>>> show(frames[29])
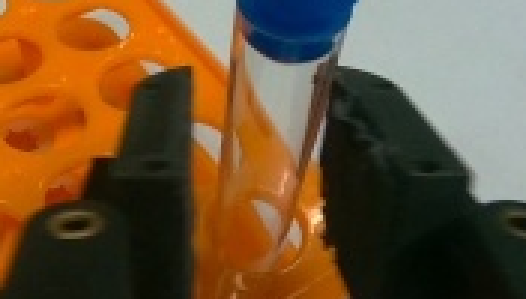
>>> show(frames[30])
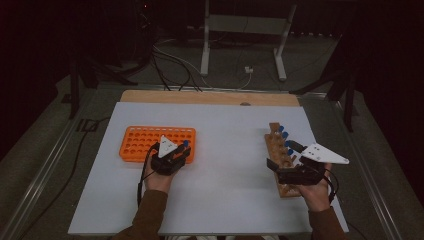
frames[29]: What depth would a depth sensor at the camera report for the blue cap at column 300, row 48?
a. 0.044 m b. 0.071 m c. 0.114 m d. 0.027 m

b.

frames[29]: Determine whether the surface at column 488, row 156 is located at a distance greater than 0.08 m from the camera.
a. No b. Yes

b.

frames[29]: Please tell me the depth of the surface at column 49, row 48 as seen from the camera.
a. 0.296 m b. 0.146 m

b.

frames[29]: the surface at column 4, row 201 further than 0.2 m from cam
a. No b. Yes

a.

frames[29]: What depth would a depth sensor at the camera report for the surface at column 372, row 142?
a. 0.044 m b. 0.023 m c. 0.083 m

c.

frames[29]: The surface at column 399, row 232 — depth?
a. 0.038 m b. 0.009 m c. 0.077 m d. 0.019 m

c.

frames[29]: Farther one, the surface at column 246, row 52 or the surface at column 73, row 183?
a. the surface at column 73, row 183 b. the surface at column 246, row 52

a.

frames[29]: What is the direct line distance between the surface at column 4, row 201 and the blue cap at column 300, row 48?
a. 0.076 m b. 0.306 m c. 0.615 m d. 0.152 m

a.

